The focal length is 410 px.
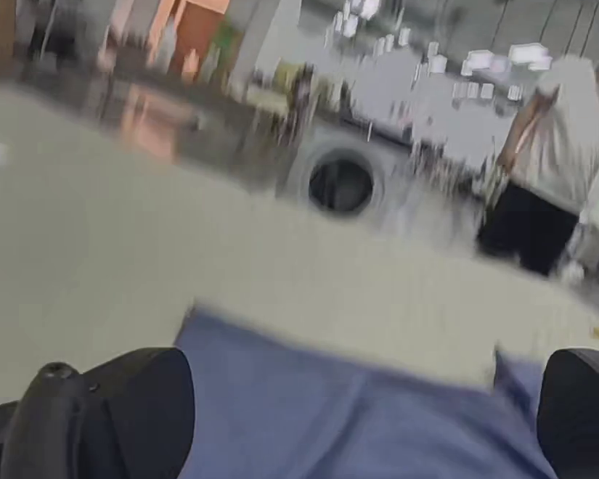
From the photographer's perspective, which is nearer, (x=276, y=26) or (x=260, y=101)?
(x=260, y=101)

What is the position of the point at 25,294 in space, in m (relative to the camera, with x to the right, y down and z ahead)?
(-0.300, 0.071, 0.393)

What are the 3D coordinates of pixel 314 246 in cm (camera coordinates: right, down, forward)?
(3.3, 1.5, 90.3)

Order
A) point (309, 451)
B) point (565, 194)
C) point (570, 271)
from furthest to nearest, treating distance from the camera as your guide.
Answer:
point (570, 271) > point (565, 194) > point (309, 451)

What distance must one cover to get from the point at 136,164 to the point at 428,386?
0.775 m

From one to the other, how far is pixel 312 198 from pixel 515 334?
155.5 cm

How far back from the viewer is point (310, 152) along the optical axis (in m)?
2.105

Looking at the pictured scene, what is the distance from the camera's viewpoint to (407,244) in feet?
3.872

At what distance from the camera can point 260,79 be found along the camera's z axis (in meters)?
6.785

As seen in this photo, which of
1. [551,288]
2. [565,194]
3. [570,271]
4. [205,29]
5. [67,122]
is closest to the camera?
[67,122]

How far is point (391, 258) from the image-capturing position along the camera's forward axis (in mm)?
1011

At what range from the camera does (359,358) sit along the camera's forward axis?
55.1cm

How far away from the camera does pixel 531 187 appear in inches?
68.72

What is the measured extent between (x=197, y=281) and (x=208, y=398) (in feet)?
0.741

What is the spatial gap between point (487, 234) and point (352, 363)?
1637mm

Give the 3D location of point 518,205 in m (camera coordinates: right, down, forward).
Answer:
(1.058, -0.142, 1.799)

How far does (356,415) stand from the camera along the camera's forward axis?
44.3cm

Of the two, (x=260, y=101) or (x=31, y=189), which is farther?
(x=260, y=101)

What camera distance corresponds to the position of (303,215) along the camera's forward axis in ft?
3.597

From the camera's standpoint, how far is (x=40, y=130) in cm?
82.2

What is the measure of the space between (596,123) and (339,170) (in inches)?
53.86

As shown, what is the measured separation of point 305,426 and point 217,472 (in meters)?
0.116

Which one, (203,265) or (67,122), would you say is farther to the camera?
(67,122)
